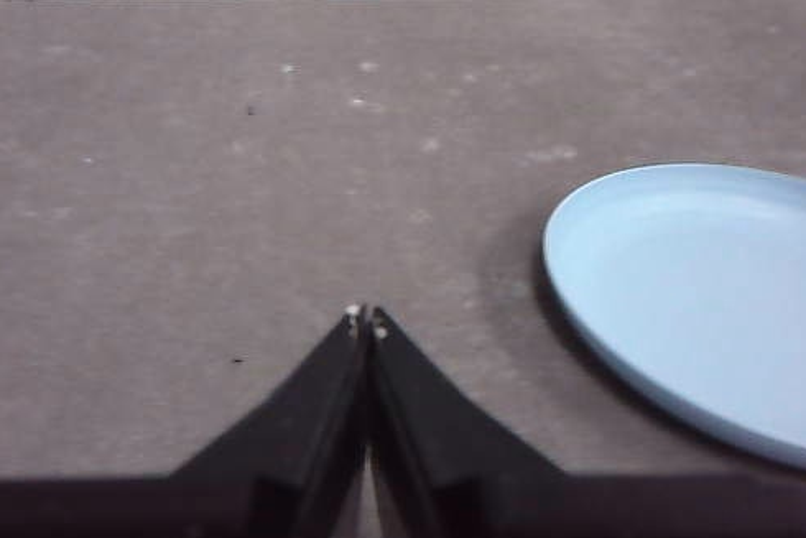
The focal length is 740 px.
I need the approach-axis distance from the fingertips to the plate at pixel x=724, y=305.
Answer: 7.4 inches
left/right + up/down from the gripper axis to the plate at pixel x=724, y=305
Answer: 6.4 inches to the right; 4.0 inches down
